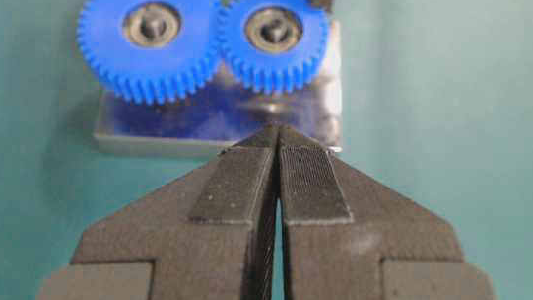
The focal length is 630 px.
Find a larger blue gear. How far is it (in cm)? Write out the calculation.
Location: (142, 74)
Edge pixels: (77, 34), (216, 37)
Apparent span = sqrt((216 - 77)**2 + (37 - 34)**2) = 139 px
Physical span ~ 7.4 cm
Depth = focal length * physical span / apparent span = 630 * 7.4 / 139 = 33.5 cm
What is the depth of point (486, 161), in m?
0.39
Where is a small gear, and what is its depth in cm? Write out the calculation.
Location: (271, 33)
Edge pixels: (220, 40), (327, 40)
Apparent span = 327 - 220 = 107 px
Physical span ~ 5.8 cm
Depth = focal length * physical span / apparent span = 630 * 5.8 / 107 = 34.1 cm
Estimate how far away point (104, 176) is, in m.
0.37
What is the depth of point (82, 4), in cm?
43.3
